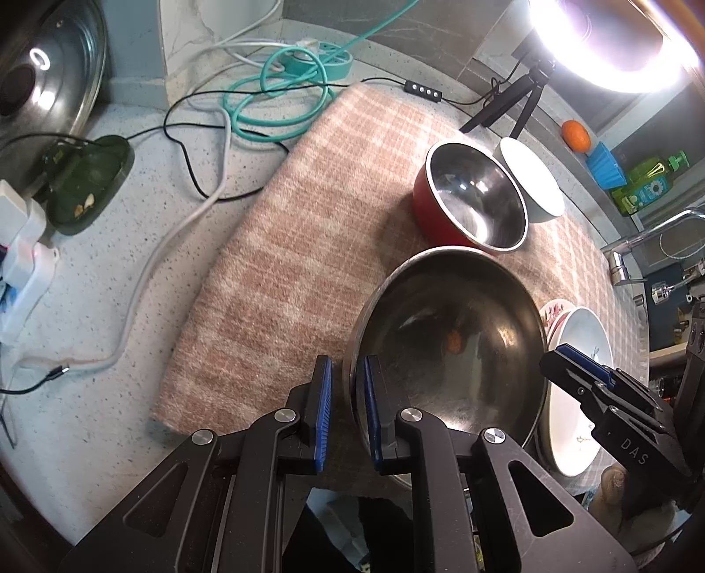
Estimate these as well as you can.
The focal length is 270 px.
<question>Need depth of the large steel bowl @ (454, 344) from the camera. Report lengths in inches.</question>
<answer>6.6 inches</answer>
<question>The checked cloth @ (287, 265) is how far from the camera (inches)?</question>
<answer>7.6 inches</answer>
<question>I wonder if the surface at (153, 396) is further away from the camera than the surface at (465, 165). Return a boolean.</question>
<answer>false</answer>
